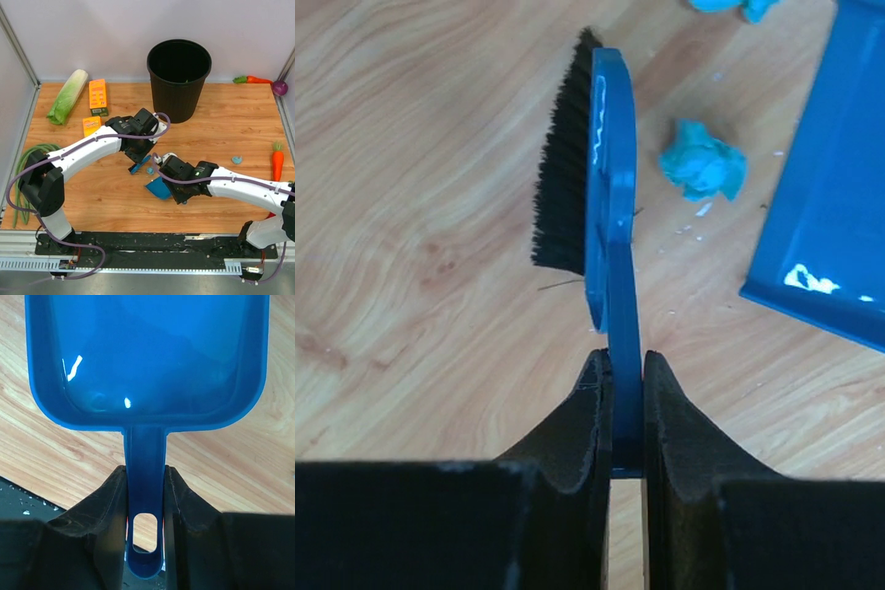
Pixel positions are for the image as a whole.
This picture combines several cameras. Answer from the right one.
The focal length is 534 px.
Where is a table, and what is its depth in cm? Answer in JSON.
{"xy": [351, 161], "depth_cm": 22.7}
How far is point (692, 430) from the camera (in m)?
0.092
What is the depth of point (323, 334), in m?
0.271
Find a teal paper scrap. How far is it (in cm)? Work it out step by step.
Position in the image: (702, 161)
Edges: (670, 145), (739, 192)
Apparent size = sqrt((739 - 670)**2 + (192 - 145)**2) = 83 px
Physical size ~ 3.3 cm
Depth = focal length * physical size / apparent size = 534 * 3.3 / 83 = 21.2 cm
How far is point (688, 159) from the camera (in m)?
0.201
